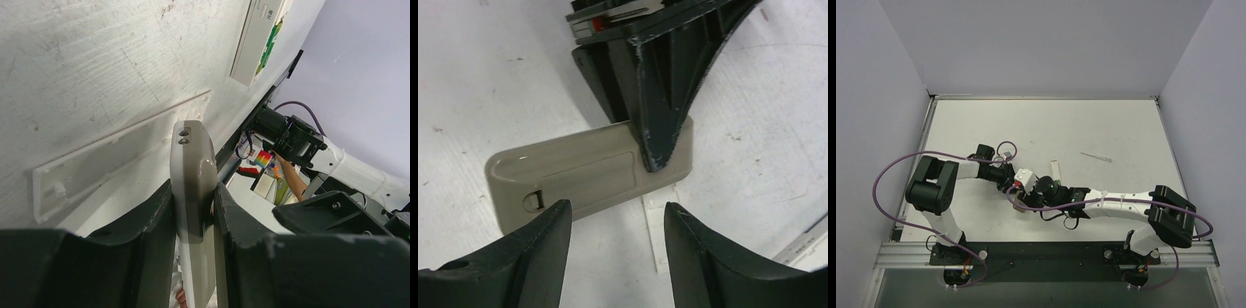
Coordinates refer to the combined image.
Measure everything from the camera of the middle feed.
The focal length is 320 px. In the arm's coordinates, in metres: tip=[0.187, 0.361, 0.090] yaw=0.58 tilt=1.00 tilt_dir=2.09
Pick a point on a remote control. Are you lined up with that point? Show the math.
Remote control: at (584, 171)
Going straight down, the gripper lands at: (611, 210)
Offset right in the image ≈ -0.016 m
Offset up in the image ≈ 0.020 m
Image right, in the arm's axes = (cos(yaw), sin(yaw)) = (cos(0.58), sin(0.58)) = (0.836, 0.548)
Image up, in the arm's axes = (-sin(yaw), cos(yaw)) = (-0.548, 0.836)
Move = offset right × image right + offset up × image up = -0.016 × (0.836, 0.548) + 0.020 × (-0.548, 0.836) = (-0.024, 0.008) m
New position = tip + move = (0.187, 0.361) + (-0.024, 0.008) = (0.163, 0.369) m
Distance to move = √((-0.024)² + 0.008²) = 0.025 m
Lined up (within 0.02 m)? 0.025 ≥ 0.02, so no
